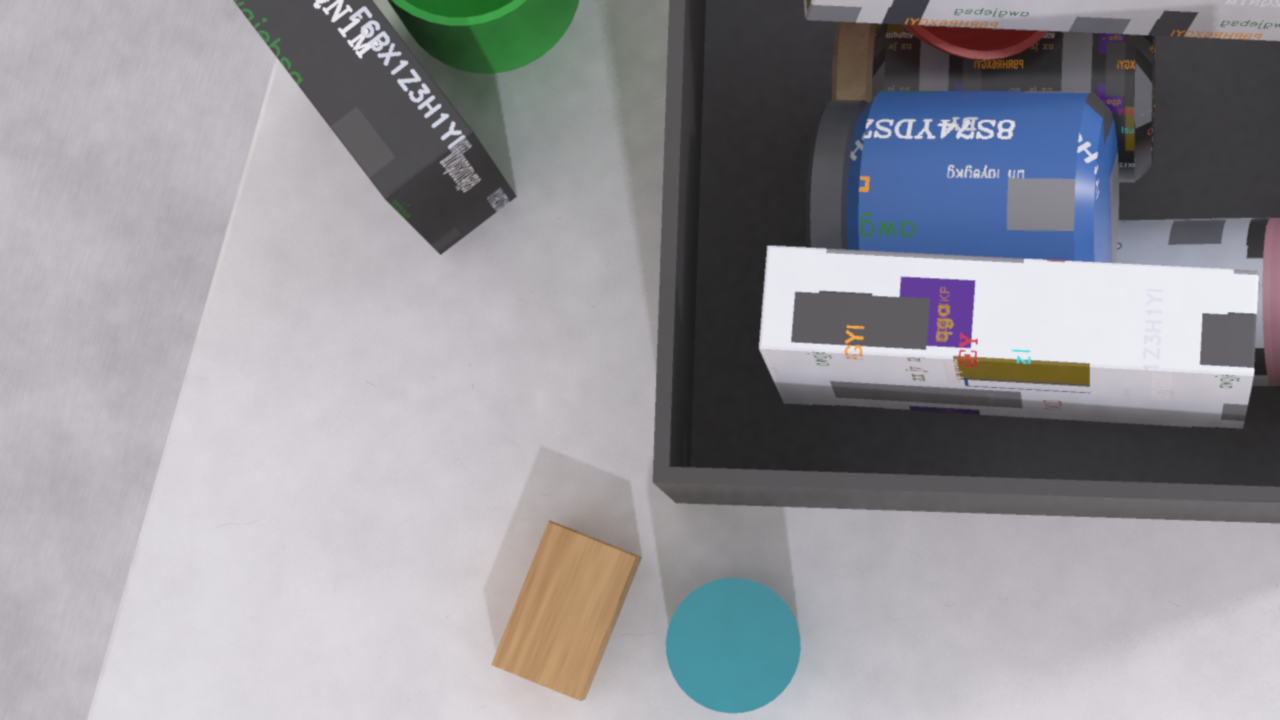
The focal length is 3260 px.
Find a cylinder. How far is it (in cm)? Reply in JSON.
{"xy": [733, 645], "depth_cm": 124.7}
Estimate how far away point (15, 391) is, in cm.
221.5
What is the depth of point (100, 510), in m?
2.207
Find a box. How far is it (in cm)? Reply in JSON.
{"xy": [1010, 336], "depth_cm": 106.5}
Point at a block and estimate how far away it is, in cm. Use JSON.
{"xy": [566, 611], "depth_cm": 128.4}
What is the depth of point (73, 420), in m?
2.212
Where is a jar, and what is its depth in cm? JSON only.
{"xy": [966, 175], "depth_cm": 113.5}
